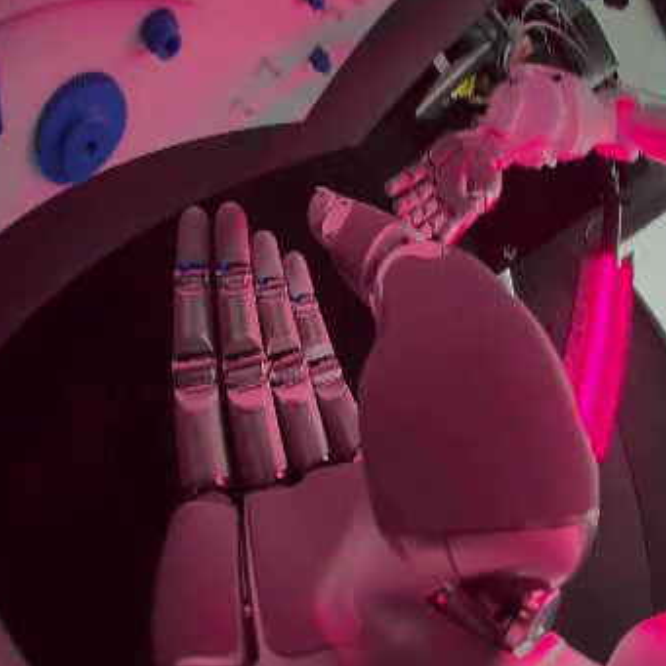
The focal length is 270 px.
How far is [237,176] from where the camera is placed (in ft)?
1.17

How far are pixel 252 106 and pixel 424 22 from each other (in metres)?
0.31

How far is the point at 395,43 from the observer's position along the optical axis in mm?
308

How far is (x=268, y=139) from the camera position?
0.33m

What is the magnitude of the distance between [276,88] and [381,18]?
0.512 ft

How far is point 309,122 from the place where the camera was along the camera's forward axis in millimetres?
378

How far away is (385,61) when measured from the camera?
0.35 meters

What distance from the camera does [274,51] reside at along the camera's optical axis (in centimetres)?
18.6

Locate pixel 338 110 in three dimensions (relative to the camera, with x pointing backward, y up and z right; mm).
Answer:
(-414, 326, 0)

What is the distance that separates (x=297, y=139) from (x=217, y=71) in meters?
0.27

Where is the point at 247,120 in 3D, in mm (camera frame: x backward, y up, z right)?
(-251, 186, -103)

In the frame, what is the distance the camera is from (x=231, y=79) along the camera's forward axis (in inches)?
7.08

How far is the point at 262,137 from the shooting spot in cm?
31.6

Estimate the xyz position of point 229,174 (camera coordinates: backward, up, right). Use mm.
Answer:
(-333, 173, -151)

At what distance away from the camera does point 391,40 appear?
291 millimetres
